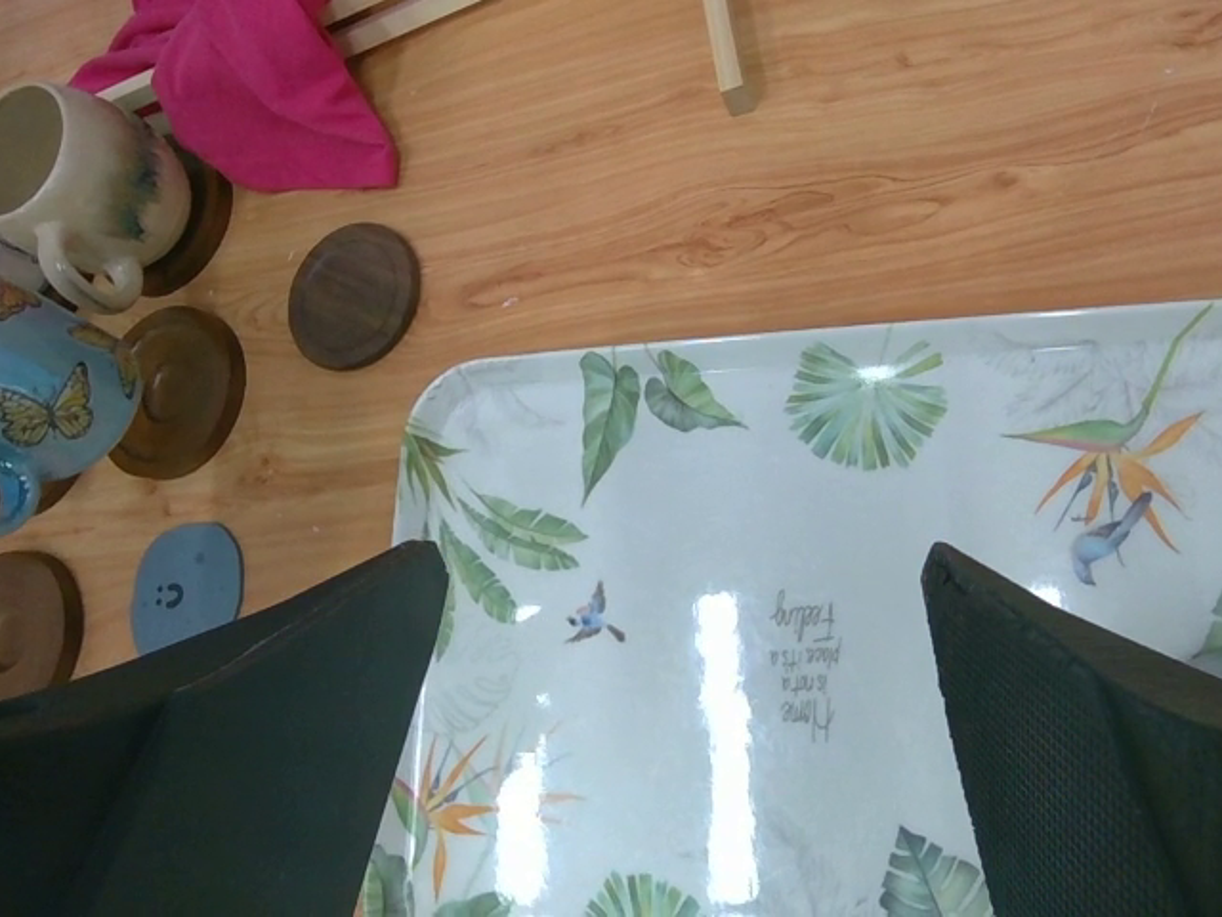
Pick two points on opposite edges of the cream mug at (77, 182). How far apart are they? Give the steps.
True size ≈ 9.5 cm
Edges: (21, 246), (134, 119)
Size in the image = √((134 − 21)² + (246 − 119)²) = 170 px
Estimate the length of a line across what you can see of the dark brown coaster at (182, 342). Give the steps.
True size ≈ 10.7 cm
Edges: (172, 478), (189, 307)
Size in the image = √((189 − 172)² + (478 − 307)²) = 172 px
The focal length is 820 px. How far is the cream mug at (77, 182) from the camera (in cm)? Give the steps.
Distance from the camera = focal length × true size ÷ size in the image = 820 × 9.5 ÷ 170 = 45.8 cm
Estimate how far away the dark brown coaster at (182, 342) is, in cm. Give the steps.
Distance from the camera = focal length × true size ÷ size in the image = 820 × 10.7 ÷ 172 = 51.0 cm
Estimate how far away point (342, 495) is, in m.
0.460
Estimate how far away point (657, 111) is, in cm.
44.2
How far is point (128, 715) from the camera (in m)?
0.073
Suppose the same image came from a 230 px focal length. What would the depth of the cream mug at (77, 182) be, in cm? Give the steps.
Distance from the camera = focal length × true size ÷ size in the image = 230 × 9.5 ÷ 170 = 12.9 cm
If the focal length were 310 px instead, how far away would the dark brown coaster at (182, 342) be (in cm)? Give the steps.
Distance from the camera = focal length × true size ÷ size in the image = 310 × 10.7 ÷ 172 = 19.3 cm
